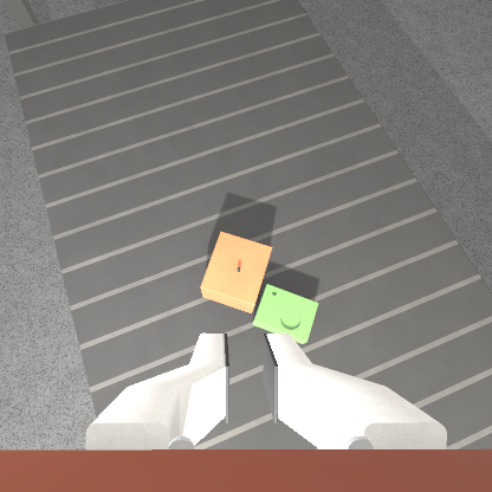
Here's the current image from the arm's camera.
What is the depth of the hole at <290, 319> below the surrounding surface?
0.4 cm.

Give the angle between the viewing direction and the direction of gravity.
20°.

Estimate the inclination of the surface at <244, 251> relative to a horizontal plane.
0°.

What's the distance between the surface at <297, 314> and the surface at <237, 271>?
9.5 cm.

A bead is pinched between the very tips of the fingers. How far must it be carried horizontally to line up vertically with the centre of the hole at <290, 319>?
10.0 cm.

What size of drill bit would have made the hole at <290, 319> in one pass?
2.6 cm.

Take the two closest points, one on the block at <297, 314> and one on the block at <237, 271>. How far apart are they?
0.5 cm.

